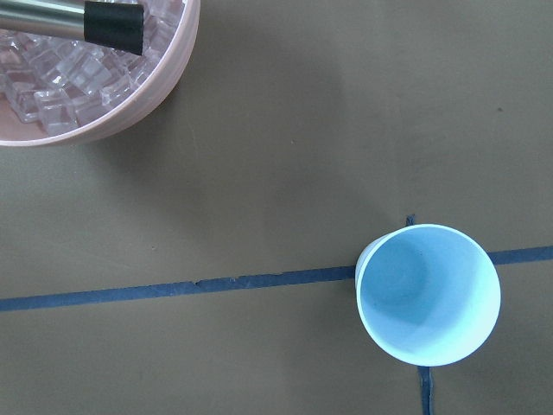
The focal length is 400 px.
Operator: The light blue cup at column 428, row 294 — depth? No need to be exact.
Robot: 29 cm
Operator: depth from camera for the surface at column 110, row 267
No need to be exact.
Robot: 31 cm
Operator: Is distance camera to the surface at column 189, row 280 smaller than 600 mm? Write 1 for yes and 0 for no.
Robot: 1
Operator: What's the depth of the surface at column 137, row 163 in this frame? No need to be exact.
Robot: 31 cm
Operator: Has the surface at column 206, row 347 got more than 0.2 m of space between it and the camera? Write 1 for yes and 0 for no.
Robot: 1
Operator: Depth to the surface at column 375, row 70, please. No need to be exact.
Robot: 30 cm
